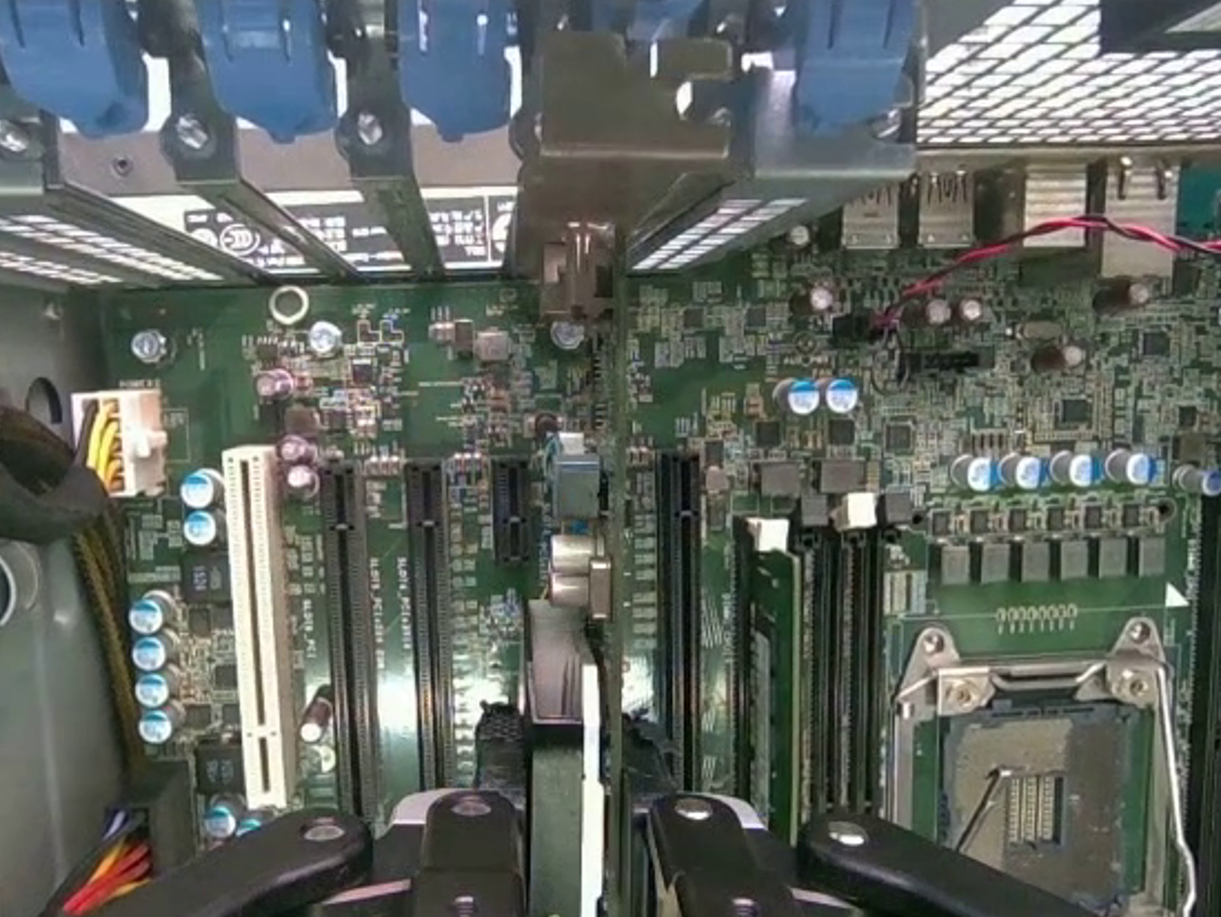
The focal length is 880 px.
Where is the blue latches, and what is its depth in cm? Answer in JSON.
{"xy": [260, 47], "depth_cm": 8.7}
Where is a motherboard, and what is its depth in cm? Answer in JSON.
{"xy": [1062, 458], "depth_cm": 21.8}
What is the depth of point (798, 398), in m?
0.21
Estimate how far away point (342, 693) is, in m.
0.22
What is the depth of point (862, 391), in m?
0.22
